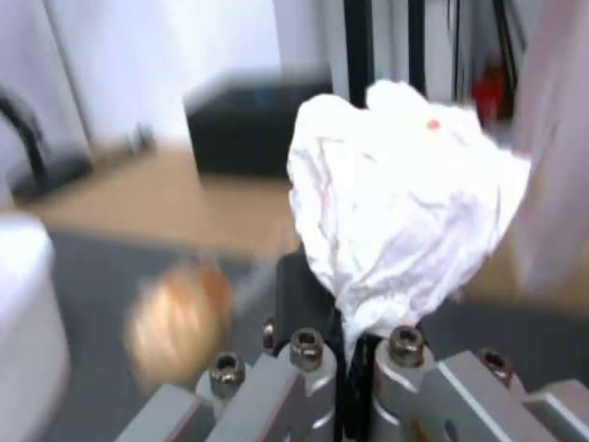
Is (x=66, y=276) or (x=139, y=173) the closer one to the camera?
(x=66, y=276)

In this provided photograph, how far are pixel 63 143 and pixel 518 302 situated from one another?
942 mm

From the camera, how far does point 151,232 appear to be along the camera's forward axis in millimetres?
545

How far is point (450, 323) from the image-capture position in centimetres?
32.4

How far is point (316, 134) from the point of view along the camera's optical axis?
0.12 metres

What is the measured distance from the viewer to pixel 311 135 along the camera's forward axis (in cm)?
12.5

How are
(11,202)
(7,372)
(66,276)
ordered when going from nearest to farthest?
(7,372) → (66,276) → (11,202)

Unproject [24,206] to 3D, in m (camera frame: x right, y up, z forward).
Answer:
(-0.470, 0.018, 0.695)

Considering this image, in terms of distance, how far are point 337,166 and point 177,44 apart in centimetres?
70.1

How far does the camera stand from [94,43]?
0.84 metres

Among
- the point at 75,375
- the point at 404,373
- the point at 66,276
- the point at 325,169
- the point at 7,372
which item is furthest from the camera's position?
the point at 66,276

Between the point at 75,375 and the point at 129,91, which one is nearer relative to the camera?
the point at 75,375

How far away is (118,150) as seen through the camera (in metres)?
0.81

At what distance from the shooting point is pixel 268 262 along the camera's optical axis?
1.419ft

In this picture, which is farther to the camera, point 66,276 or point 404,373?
point 66,276

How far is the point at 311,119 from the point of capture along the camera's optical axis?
0.13m

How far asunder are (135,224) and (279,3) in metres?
0.34

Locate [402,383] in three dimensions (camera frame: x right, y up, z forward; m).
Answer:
(0.025, -0.029, 0.092)

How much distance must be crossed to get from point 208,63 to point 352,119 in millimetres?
653

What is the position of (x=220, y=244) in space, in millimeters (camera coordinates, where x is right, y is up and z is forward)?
(-90, -22, 488)

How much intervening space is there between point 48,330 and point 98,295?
140mm

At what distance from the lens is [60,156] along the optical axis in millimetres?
788

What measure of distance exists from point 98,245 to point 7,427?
0.28 meters
